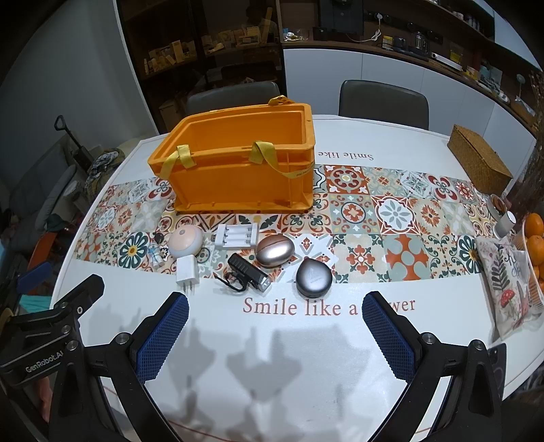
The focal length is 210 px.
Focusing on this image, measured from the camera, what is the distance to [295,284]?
31.8cm

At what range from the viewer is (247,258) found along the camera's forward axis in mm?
352

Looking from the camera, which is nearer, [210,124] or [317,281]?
[317,281]

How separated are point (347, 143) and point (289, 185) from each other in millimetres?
312

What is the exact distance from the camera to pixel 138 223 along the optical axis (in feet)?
1.414

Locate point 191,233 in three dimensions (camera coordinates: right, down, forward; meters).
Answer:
(-0.149, -0.002, 0.356)

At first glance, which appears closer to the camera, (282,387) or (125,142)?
(282,387)

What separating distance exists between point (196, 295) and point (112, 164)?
1.390 metres

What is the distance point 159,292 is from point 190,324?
9.1 centimetres

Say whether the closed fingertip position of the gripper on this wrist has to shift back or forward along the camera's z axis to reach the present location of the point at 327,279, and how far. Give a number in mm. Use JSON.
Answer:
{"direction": "forward", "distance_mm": 161}

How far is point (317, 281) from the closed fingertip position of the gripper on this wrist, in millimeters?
175

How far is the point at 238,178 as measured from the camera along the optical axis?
343 mm

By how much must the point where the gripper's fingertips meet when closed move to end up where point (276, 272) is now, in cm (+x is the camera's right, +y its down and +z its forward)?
(0.1, 2.5, 20.3)

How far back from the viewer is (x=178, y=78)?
108.6cm

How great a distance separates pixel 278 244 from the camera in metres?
0.329

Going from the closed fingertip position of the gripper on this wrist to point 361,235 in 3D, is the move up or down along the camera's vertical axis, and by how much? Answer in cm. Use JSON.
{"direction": "up", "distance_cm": 3.5}

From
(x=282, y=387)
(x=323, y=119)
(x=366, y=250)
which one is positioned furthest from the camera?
(x=323, y=119)

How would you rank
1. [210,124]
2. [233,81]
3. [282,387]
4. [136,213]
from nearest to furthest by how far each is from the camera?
[282,387] → [210,124] → [136,213] → [233,81]

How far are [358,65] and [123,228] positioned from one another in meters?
1.183

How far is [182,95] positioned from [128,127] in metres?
0.747

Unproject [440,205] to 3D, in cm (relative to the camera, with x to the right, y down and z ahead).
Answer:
(38.6, -6.7, 37.6)

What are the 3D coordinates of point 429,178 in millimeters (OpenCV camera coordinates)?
(406, -147, 429)

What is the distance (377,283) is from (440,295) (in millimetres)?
130

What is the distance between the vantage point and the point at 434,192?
39.9 centimetres

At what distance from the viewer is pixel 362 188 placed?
1.383 feet

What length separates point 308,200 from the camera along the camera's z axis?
0.391 m

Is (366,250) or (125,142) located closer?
(366,250)
